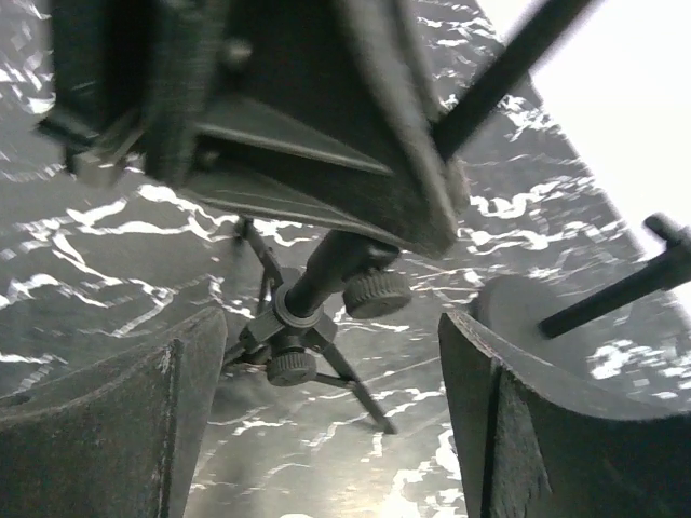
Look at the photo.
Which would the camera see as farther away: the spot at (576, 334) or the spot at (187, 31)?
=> spot at (576, 334)
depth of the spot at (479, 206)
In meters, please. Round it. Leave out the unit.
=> 0.44
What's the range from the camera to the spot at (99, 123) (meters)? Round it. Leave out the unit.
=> 0.10
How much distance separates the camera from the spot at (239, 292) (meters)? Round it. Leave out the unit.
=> 0.29
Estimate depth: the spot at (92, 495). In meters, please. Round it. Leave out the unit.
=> 0.07
